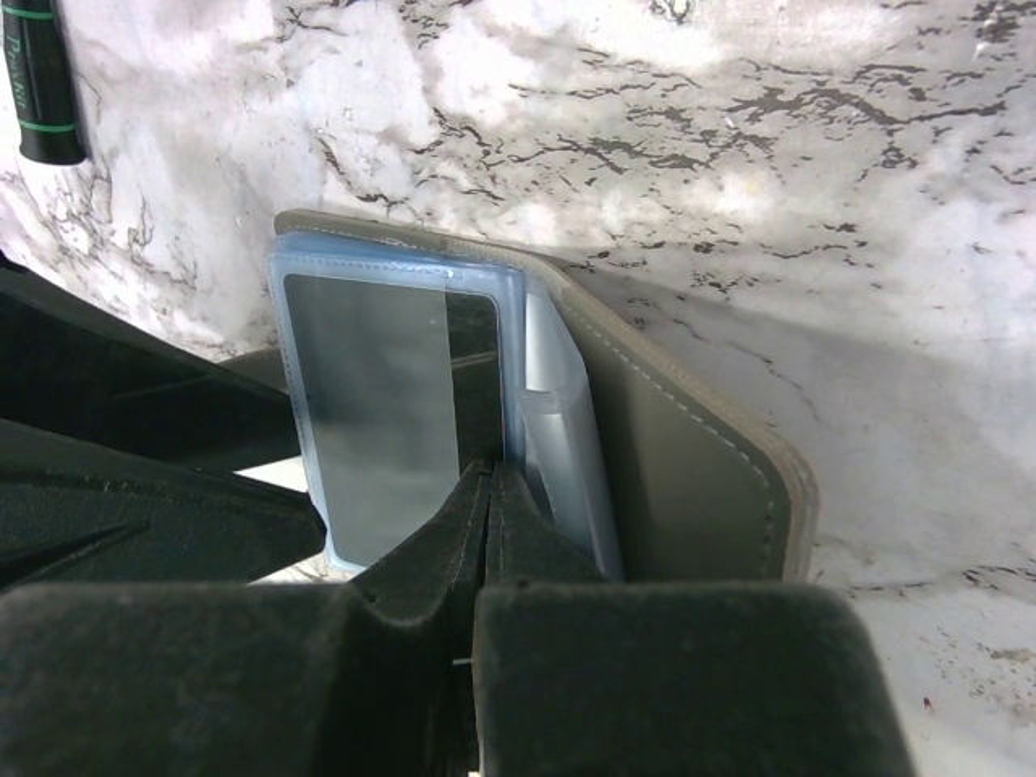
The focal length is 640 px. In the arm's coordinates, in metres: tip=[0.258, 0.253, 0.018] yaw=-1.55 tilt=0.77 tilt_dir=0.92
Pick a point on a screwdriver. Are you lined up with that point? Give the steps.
Screwdriver: at (34, 47)
Going straight down, the gripper lands at: (516, 464)
Offset right in the image: about -0.186 m
Offset up in the image: about 0.102 m
Image right, in the arm's axes = (cos(yaw), sin(yaw)) = (cos(-1.55), sin(-1.55)) = (0.021, -1.000)
Image up, in the arm's axes = (-sin(yaw), cos(yaw)) = (1.000, 0.021)
Move = offset right * image right + offset up * image up = -0.186 * (0.021, -1.000) + 0.102 * (1.000, 0.021) = (0.098, 0.188) m
Goal = tip + move = (0.258, 0.253) + (0.098, 0.188) = (0.356, 0.441) m
Distance to move = sqrt(0.098^2 + 0.188^2) = 0.212 m
Lined up (within 0.02 m)? 0.212 >= 0.02, so no
